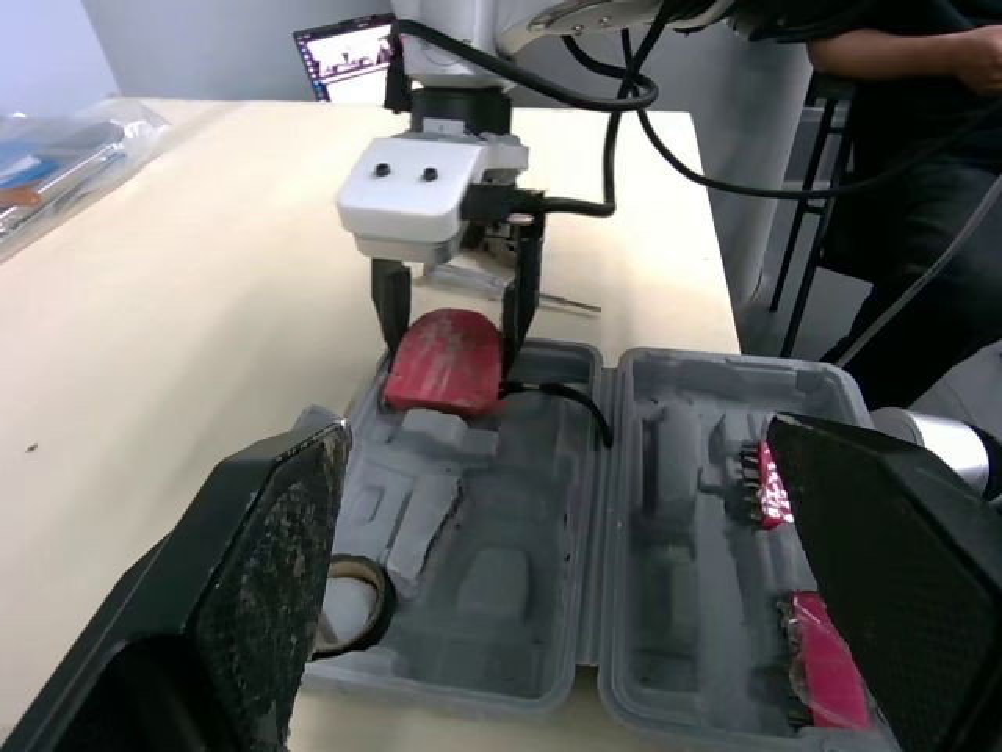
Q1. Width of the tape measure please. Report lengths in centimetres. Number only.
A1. 5.5

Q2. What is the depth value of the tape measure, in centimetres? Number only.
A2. 31.8

